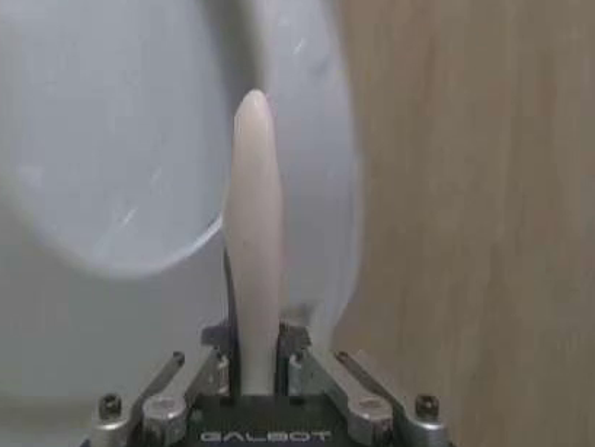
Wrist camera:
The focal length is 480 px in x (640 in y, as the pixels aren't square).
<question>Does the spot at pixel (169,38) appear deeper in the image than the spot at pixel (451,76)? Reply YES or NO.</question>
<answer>NO.</answer>
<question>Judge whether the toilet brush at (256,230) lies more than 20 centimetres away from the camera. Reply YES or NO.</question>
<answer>NO.</answer>
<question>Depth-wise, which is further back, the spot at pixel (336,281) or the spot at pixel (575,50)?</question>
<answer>The spot at pixel (575,50).</answer>
